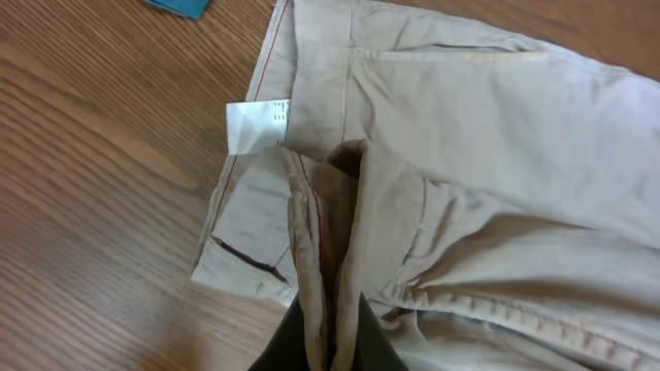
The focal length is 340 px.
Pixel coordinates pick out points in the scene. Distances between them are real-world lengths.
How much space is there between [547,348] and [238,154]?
296mm

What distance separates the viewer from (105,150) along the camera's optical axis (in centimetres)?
22.7

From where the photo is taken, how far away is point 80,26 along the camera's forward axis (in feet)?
0.701

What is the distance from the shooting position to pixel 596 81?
0.279m

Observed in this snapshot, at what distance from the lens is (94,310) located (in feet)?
0.793

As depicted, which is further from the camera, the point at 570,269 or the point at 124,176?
the point at 570,269

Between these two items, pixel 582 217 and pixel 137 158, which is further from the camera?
pixel 582 217

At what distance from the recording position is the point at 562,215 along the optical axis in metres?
0.293

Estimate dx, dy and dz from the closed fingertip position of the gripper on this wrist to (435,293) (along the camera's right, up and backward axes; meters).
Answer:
(0.081, -0.048, -0.161)

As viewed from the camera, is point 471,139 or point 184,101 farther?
point 471,139

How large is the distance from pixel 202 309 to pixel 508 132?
0.920 feet

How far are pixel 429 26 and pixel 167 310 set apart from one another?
0.290m

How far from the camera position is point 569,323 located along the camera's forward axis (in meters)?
0.283

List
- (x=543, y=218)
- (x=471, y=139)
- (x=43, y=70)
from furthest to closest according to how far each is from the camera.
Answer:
(x=543, y=218) > (x=471, y=139) > (x=43, y=70)

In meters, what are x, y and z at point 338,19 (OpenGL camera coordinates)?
(0.005, 0.120, -0.238)

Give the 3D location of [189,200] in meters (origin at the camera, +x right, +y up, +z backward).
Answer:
(-0.102, -0.010, -0.241)

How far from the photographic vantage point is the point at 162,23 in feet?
0.724

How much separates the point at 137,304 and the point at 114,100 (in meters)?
0.147

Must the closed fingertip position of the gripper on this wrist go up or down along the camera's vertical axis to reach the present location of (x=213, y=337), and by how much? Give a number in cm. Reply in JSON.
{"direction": "down", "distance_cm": 8.4}

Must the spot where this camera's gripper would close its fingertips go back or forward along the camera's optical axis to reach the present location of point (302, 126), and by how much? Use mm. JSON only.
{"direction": "forward", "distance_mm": 150}

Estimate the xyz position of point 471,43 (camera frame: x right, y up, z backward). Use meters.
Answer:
(0.108, 0.110, -0.255)

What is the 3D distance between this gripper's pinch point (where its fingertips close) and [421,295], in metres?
0.179

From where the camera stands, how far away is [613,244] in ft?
0.991

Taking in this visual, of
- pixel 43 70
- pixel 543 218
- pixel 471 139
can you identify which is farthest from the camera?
pixel 543 218

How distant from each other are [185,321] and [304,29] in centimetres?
23.4

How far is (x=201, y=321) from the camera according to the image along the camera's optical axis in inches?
10.07

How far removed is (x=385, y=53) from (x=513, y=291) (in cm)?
21.8
